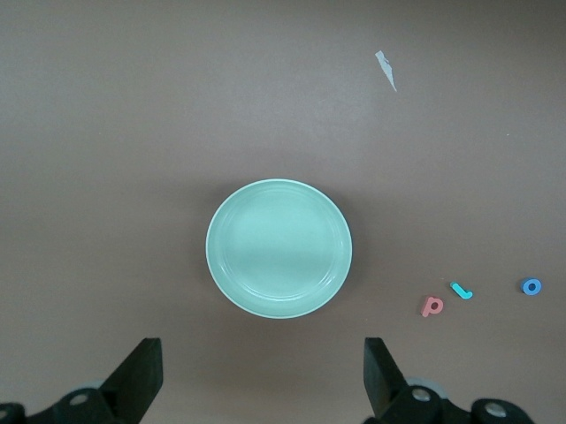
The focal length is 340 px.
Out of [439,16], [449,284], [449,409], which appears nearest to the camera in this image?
[449,409]

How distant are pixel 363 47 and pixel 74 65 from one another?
37.8 cm

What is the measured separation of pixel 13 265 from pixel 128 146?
0.26 metres

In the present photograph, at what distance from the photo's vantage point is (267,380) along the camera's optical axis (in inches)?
21.06

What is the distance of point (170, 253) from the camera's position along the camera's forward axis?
1.635 feet

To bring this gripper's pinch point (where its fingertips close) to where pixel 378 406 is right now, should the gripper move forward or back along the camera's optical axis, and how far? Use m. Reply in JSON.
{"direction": "back", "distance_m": 0.035}

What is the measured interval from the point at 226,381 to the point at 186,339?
9.3 cm

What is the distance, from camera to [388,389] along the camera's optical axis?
11.4cm

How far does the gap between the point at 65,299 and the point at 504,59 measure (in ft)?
2.30

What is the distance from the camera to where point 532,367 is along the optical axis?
0.51 metres

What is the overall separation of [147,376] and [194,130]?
378 millimetres

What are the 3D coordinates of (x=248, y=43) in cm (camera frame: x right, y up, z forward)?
(-4.7, 22.1, 43.7)

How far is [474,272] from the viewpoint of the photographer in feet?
1.59

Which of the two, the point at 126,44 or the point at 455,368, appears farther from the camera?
the point at 455,368

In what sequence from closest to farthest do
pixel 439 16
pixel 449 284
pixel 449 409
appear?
pixel 449 409
pixel 439 16
pixel 449 284

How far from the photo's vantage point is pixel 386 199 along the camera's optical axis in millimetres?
470

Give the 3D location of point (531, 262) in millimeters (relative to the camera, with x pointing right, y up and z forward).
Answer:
(348, -66, 480)

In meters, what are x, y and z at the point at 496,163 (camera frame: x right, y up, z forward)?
(0.282, 0.070, 0.455)

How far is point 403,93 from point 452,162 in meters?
0.11

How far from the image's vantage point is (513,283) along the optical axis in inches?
19.19

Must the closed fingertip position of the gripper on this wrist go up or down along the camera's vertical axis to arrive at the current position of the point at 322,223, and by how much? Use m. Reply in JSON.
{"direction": "up", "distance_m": 0.051}

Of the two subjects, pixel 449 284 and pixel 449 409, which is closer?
pixel 449 409

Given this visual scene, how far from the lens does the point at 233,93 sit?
45.0 cm

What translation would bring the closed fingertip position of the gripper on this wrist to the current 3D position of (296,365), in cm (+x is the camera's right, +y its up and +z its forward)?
(2.7, -16.9, 36.3)

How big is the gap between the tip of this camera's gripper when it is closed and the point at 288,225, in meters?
0.32

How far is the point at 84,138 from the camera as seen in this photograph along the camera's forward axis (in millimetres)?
468

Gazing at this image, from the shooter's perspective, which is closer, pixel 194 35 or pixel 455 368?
pixel 194 35
